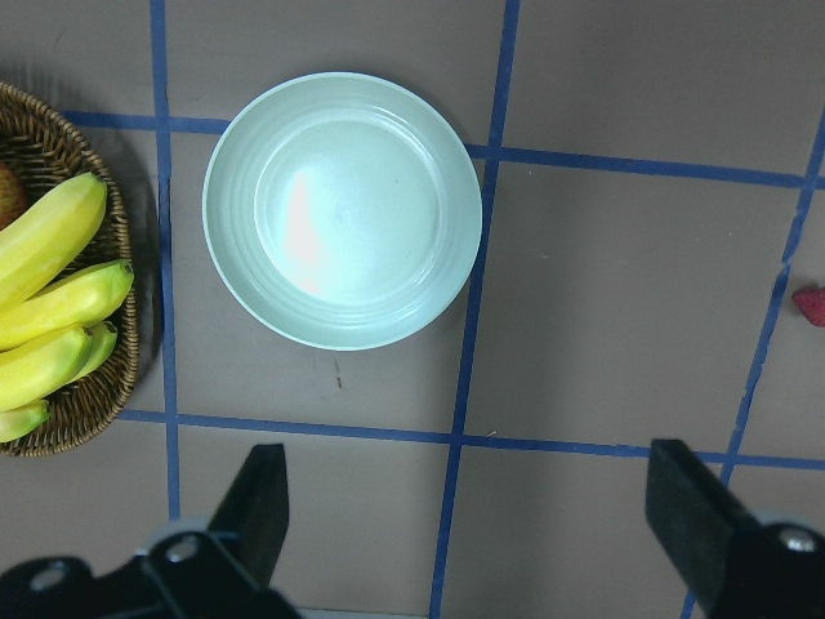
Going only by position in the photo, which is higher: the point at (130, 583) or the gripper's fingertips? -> The gripper's fingertips are higher in the photo.
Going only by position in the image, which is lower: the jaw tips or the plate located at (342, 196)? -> In the image, the jaw tips appear lower than the plate located at (342, 196).
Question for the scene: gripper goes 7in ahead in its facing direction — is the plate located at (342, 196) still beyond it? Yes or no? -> yes
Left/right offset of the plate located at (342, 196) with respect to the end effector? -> 7.8cm left, approximately.
